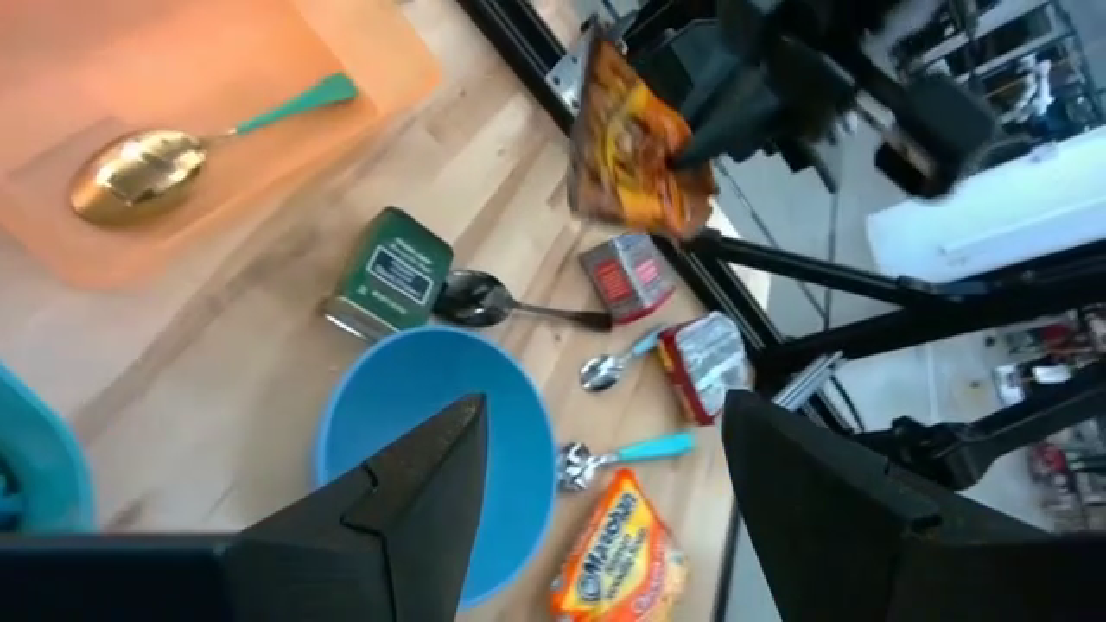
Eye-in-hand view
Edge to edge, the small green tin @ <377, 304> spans 5.9 centimetres.
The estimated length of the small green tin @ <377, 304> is 8.6 centimetres.
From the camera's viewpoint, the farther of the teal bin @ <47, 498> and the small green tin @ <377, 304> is the small green tin.
